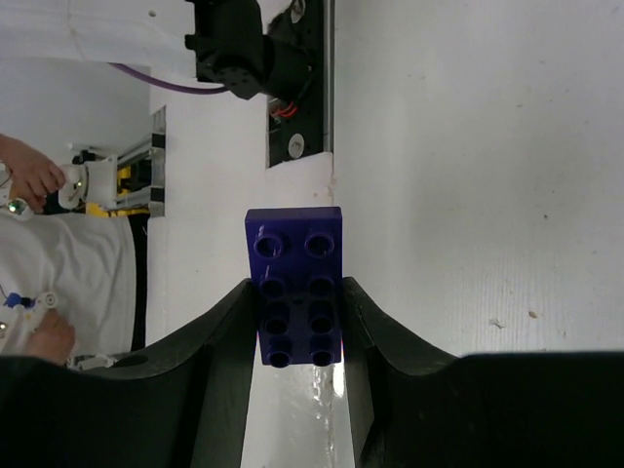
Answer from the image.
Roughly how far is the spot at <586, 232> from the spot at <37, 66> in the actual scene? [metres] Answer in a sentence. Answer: The 3D distance between the spot at <586, 232> and the spot at <37, 66> comes to 1.422 m.
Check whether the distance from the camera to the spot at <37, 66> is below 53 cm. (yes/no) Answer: no
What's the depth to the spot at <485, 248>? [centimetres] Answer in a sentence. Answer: The camera sees the spot at <485, 248> at a depth of 30.1 cm.
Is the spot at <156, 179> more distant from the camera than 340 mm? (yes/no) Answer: yes
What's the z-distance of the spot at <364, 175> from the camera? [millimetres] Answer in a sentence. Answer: Looking through the camera, the spot at <364, 175> is about 399 mm away.
